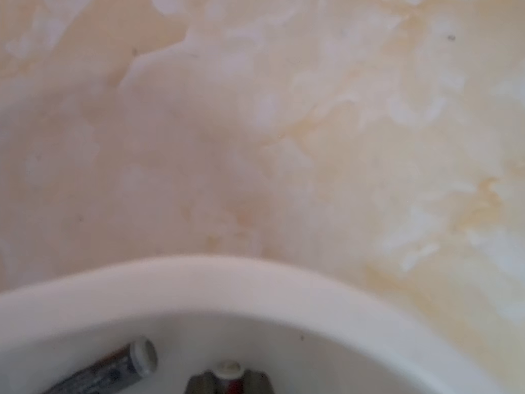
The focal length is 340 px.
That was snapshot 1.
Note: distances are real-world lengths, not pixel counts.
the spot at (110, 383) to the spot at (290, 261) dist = 2.3 in.
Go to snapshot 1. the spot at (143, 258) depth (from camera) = 3.8 in.
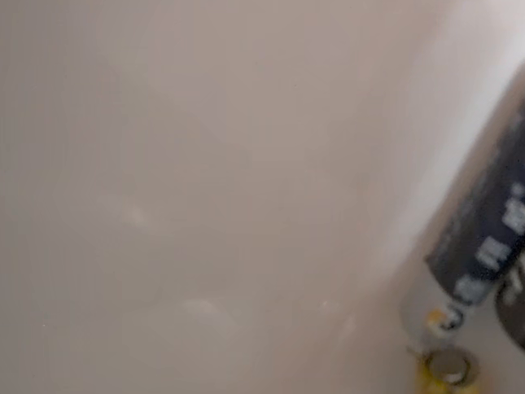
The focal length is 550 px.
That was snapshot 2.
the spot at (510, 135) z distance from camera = 2.5 in.
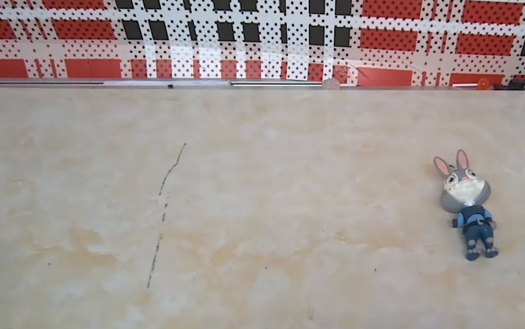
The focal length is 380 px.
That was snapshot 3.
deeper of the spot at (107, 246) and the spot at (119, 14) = The spot at (119, 14).
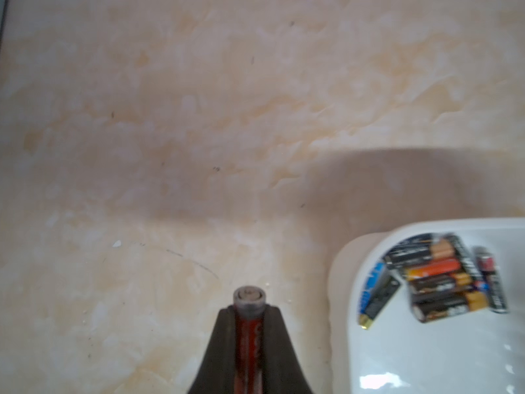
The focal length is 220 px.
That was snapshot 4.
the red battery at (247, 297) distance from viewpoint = 3.2 in.
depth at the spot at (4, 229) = 6.5 in.
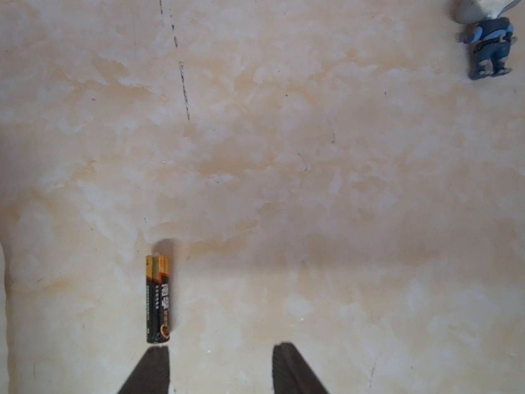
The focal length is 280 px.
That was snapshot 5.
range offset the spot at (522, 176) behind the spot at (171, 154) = 1.5 in.
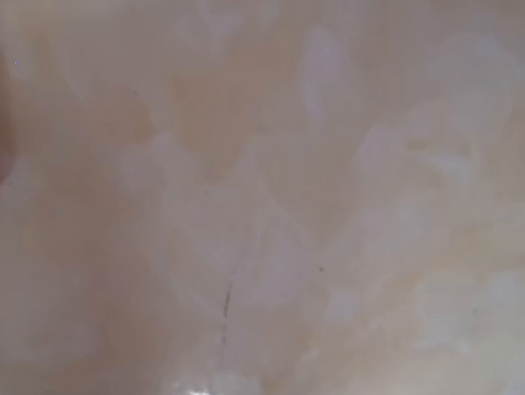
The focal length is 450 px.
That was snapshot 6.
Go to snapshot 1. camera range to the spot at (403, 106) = 4.2 in.
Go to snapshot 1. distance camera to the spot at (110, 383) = 3.5 in.
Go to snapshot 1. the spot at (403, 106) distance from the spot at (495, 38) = 1.3 in.
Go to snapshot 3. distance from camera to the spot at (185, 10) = 18.7 in.
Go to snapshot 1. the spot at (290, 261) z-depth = 3.9 in.
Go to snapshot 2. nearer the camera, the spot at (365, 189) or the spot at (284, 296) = The spot at (365, 189).
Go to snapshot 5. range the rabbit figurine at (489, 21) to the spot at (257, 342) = 10.2 in.
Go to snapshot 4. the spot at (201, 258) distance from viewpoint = 7.0 in.
